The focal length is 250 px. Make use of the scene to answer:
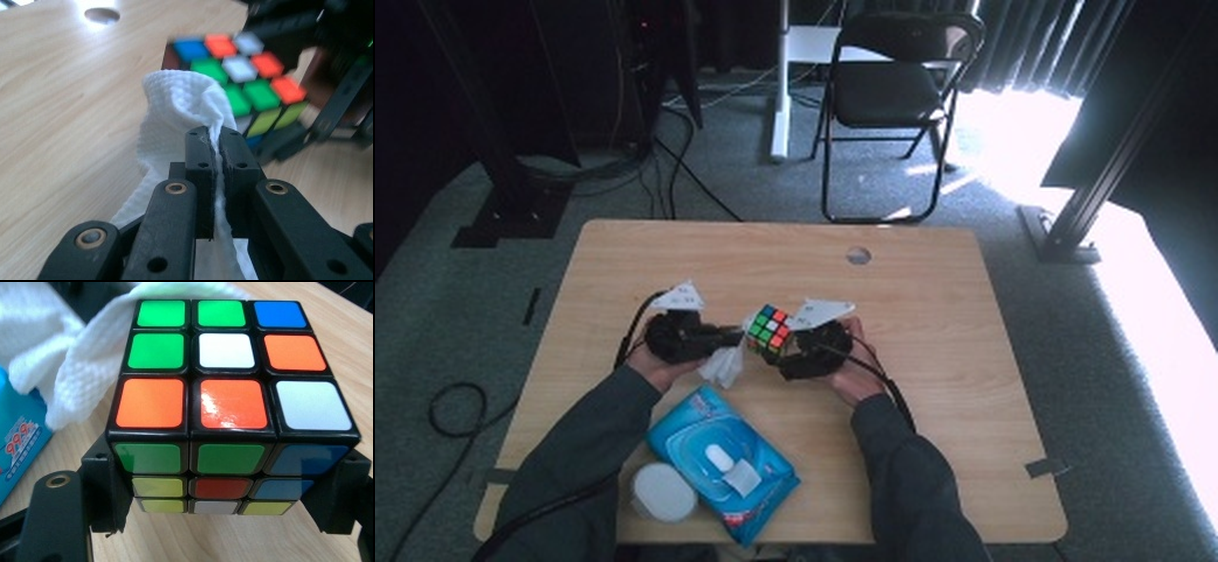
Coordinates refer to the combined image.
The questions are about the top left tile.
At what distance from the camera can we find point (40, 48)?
294mm

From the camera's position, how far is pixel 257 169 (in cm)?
7.4

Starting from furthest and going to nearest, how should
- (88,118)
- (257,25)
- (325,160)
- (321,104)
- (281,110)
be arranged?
(325,160) > (88,118) > (321,104) > (257,25) > (281,110)

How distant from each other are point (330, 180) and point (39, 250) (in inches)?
10.18

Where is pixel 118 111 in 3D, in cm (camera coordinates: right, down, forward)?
(-6.9, -2.9, 25.5)

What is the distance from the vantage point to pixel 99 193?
0.648ft

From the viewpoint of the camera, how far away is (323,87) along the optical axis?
0.192 metres

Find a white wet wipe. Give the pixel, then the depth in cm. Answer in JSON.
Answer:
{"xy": [180, 122], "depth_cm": 11.4}

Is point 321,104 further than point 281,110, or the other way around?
point 321,104

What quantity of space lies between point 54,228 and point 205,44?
15.7 centimetres

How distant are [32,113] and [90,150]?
0.070 m

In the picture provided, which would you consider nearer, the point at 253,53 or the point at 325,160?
the point at 253,53

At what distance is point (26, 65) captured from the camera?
0.890 feet

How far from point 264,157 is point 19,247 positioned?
165 millimetres

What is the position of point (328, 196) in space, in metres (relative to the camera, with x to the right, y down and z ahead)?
(0.134, 0.054, 0.238)

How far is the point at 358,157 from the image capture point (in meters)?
0.280

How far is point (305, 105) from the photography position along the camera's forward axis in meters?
0.126

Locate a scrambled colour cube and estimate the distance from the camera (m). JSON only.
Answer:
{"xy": [238, 75], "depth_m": 0.123}

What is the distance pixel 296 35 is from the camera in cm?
16.0
